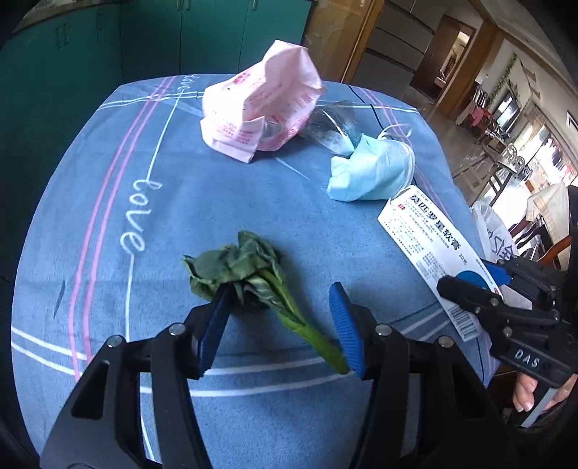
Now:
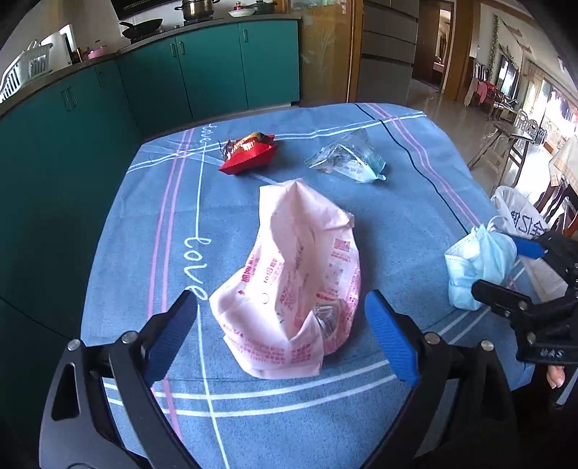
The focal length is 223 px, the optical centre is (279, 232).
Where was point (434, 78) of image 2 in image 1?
[432, 91]
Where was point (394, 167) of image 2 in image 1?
hidden
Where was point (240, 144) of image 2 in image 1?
hidden
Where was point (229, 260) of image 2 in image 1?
[177, 208]
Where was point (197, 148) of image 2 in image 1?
[173, 94]
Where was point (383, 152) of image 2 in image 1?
[366, 131]
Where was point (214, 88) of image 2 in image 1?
[208, 49]
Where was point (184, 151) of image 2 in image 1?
[158, 95]
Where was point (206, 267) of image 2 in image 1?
[150, 214]
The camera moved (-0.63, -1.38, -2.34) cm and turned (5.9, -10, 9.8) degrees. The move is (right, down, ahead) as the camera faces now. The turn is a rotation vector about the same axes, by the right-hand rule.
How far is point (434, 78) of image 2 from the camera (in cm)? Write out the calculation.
Match in image 1: (432, 91)
Lens distortion: too large to triangulate
Estimated depth ≈ 294.9 cm
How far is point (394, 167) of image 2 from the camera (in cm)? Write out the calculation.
Match in image 1: hidden, so can't triangulate
Estimated depth ≈ 25.6 cm
